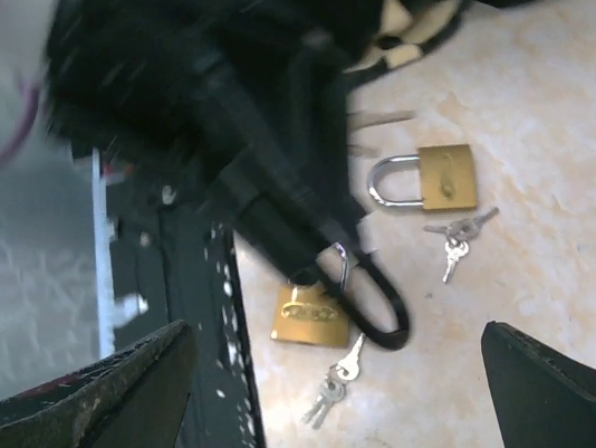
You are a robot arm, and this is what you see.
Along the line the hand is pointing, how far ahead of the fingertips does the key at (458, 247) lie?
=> roughly 21.7cm
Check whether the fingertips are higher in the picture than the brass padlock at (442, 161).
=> no
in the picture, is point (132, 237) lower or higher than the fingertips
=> higher
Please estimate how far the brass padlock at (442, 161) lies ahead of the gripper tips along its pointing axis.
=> roughly 29.0cm
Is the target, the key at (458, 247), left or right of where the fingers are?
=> right
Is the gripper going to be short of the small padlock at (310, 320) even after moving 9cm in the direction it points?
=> yes
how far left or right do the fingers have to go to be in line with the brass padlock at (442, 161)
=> right by 8.8cm
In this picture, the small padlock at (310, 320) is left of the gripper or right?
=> left
